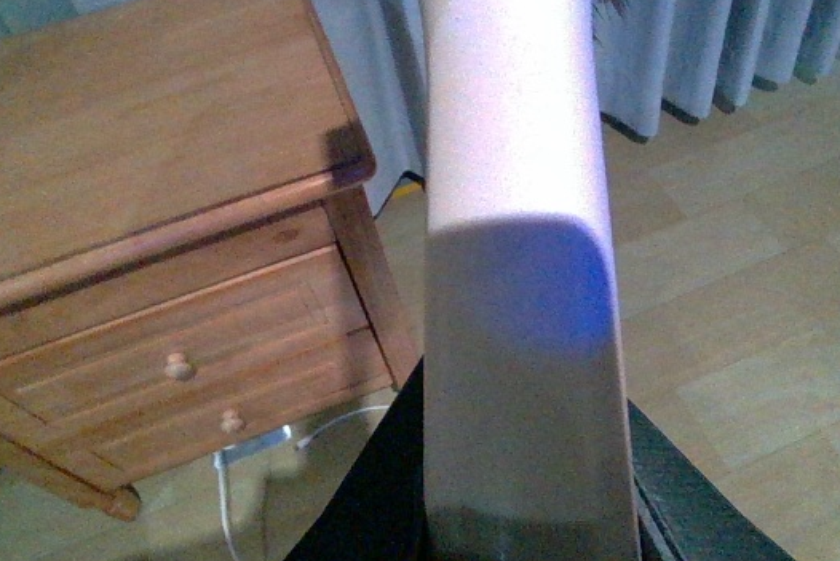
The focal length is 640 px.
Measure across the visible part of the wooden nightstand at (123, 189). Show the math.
True size ≈ 52.5 cm
Edges: (72, 19), (202, 454)
Size in pixels = √((202 - 72)² + (454 - 19)²) = 454 px
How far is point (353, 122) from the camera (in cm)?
53.3
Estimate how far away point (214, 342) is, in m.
0.626
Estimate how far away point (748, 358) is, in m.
0.942
